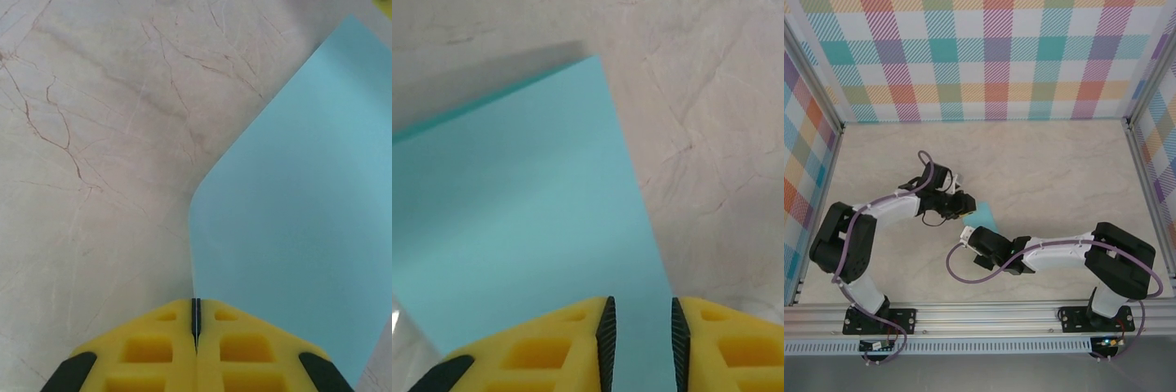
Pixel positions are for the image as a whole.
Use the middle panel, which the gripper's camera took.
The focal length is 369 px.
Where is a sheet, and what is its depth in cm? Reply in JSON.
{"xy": [515, 213], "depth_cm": 12.3}
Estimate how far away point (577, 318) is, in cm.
7.8
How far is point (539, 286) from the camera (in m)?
0.137
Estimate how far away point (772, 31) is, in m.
0.241
